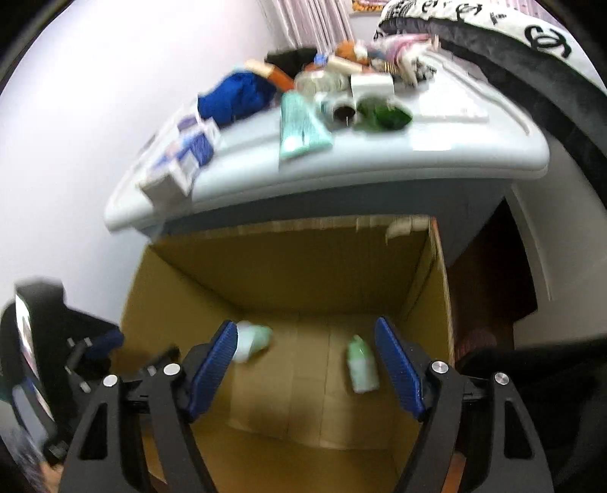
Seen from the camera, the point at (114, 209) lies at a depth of 26.3cm.
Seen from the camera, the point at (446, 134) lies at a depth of 16.0cm.
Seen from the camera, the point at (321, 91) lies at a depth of 22.9cm.
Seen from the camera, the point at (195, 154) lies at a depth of 20.5cm.
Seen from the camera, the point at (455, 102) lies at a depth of 18.9cm.
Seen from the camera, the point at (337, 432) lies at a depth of 34.0cm.
